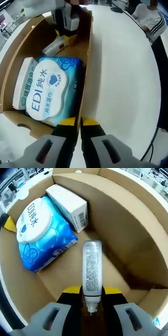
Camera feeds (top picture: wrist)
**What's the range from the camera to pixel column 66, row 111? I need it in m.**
approximately 0.108 meters

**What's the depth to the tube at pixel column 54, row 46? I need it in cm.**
approximately 16.7 centimeters

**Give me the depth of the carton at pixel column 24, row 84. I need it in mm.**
approximately 115 millimeters

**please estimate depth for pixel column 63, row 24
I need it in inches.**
approximately 5.7 inches

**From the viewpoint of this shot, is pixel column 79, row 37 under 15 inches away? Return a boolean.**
true

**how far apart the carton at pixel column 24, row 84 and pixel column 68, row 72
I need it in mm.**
approximately 95 millimeters

